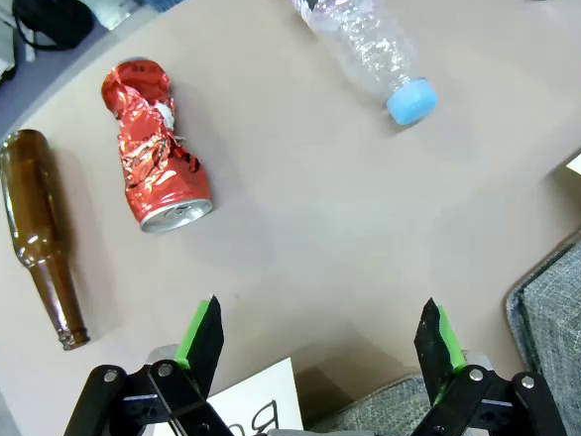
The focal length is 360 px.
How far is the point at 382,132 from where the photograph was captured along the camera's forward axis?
0.244 m

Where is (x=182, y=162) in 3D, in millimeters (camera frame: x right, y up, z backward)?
(-71, 37, -229)

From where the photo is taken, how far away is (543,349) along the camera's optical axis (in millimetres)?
167

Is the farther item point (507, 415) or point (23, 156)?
point (23, 156)

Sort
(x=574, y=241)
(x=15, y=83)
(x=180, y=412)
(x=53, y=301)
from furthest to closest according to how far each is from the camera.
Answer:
(x=15, y=83)
(x=53, y=301)
(x=574, y=241)
(x=180, y=412)

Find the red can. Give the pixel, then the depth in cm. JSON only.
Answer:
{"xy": [154, 145], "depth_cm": 22.3}

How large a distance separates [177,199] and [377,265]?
5.38 inches

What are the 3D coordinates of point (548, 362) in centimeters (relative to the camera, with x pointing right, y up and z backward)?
(15.2, -8.4, -16.1)

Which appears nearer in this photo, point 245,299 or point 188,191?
point 188,191

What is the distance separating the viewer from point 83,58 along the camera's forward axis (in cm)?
132.1

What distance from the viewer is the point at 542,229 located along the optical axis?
8.53 inches

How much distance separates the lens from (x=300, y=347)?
0.779ft

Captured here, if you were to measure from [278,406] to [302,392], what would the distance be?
4.5 centimetres

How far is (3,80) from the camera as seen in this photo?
1.417 m

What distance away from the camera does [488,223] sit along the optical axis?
22.5 centimetres

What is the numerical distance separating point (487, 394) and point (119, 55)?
36.5 centimetres

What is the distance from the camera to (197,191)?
0.228m

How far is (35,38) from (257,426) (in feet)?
6.157
